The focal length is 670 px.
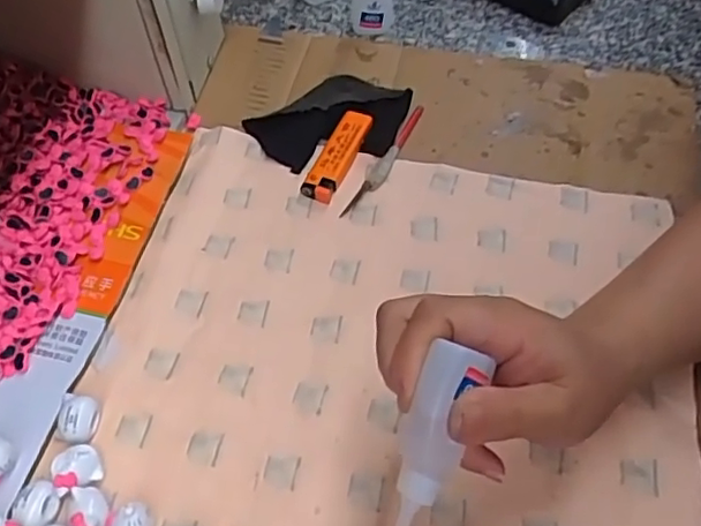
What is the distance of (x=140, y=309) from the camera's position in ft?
1.387

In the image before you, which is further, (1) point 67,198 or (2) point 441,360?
(1) point 67,198

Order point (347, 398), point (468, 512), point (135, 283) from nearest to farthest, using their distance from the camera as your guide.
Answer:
point (468, 512), point (347, 398), point (135, 283)

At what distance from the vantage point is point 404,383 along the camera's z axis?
272 mm

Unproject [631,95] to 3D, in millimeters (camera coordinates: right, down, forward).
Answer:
(209, -125, 514)

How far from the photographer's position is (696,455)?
372 millimetres

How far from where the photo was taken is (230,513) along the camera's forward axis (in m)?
0.354

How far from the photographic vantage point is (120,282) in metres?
0.422

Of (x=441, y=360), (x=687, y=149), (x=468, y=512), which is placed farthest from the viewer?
(x=687, y=149)

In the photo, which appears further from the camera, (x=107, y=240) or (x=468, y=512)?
(x=107, y=240)

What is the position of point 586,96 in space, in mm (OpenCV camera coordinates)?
(176, -125, 515)

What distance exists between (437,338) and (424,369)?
0.013m

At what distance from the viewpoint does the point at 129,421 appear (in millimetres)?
381

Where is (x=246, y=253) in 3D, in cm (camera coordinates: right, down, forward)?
(-7.0, -0.7, 44.7)

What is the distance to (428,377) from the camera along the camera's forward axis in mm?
264

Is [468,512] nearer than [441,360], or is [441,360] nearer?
[441,360]

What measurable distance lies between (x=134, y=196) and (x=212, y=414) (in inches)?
6.45

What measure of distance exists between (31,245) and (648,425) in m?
0.381

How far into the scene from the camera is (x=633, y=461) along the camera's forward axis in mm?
367

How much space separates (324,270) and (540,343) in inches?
7.27

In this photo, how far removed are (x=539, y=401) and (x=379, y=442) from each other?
124 mm

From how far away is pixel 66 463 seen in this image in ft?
1.149

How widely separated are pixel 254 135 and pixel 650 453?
1.073ft
